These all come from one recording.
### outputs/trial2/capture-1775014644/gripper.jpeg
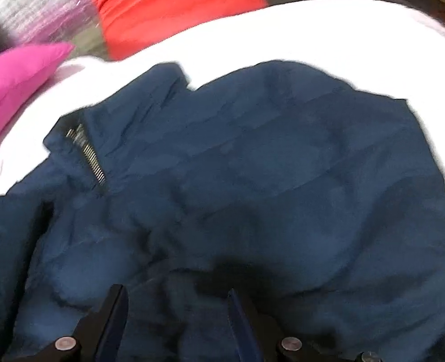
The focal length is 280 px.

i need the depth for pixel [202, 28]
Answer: Approx. 16.9 in.
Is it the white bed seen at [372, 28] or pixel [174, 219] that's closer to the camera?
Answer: Pixel [174, 219].
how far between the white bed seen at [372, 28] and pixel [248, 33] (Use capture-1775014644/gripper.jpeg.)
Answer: Approx. 6.6 in.
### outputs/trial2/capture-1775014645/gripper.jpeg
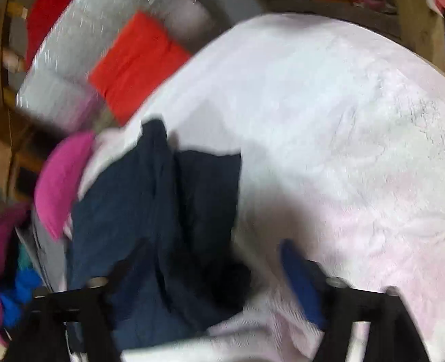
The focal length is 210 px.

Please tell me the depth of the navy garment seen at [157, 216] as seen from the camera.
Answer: Approx. 8.4 in.
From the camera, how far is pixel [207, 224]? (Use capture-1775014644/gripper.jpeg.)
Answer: Approx. 6.0 in.
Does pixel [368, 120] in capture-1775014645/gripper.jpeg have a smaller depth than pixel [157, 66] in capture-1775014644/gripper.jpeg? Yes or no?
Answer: Yes.
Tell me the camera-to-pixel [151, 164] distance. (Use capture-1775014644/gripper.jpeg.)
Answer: Approx. 7.8 in.
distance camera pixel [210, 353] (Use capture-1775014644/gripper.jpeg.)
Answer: Approx. 4.2 in.
